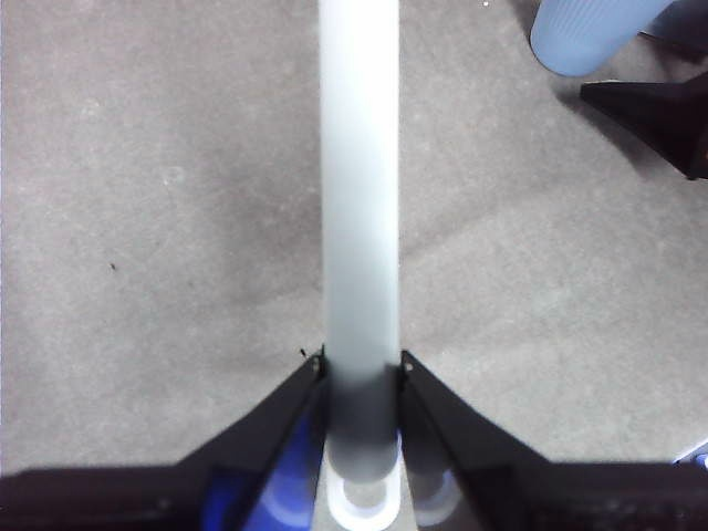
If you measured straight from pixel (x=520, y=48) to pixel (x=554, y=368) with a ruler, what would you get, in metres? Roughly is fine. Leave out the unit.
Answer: 0.23
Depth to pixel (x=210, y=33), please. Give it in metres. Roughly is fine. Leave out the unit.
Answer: 0.35
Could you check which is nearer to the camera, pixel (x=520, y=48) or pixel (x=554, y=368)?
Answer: pixel (x=554, y=368)
